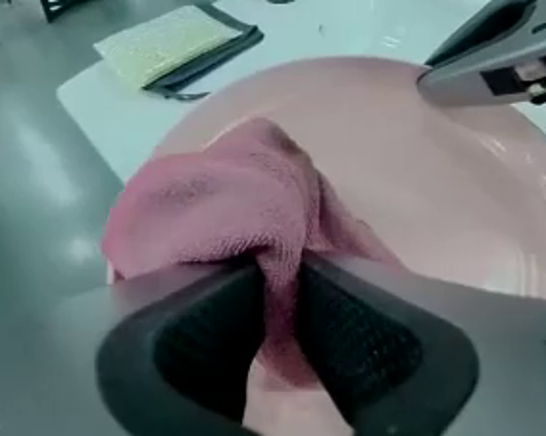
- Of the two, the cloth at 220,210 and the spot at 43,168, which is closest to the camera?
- the cloth at 220,210
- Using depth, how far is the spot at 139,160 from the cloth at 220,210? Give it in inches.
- 5.2 in
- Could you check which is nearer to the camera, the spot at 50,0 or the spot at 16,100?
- the spot at 16,100
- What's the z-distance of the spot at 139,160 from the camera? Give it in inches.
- 8.1 in
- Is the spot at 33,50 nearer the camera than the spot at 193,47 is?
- no
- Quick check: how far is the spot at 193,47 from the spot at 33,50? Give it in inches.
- 74.1 in
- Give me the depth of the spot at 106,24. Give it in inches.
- 53.4 in
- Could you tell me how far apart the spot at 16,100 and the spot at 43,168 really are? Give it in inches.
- 22.4 in
